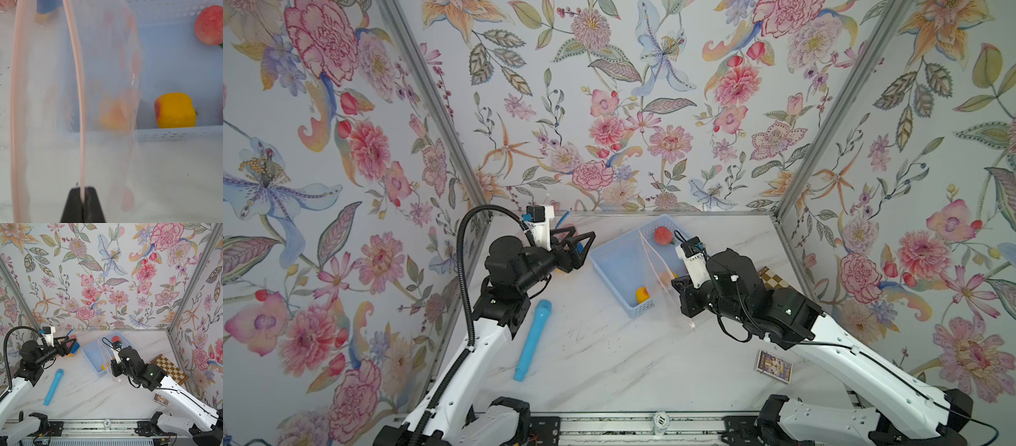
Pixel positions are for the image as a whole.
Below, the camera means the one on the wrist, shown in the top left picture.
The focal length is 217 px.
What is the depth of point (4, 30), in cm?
53.3
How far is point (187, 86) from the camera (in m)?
0.406
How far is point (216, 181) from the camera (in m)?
0.335
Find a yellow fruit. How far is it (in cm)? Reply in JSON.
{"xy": [174, 110], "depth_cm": 33.6}
